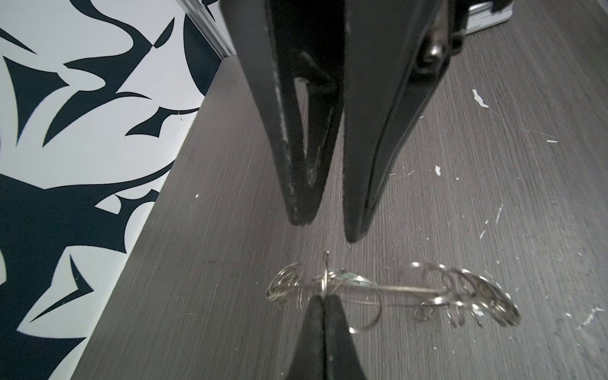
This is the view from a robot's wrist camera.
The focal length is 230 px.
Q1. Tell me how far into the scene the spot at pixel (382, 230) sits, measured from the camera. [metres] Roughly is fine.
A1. The camera is 0.26 m from the spot at pixel (382, 230).

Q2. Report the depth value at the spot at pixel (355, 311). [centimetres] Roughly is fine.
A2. About 24 cm.

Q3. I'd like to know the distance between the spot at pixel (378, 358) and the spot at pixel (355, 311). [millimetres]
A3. Roughly 41 mm in a straight line.

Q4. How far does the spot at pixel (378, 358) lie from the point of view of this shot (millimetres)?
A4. 217 mm, roughly.

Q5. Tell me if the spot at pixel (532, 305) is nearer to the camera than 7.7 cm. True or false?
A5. False.

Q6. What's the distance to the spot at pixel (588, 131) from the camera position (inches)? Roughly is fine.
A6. I'd estimate 8 in.

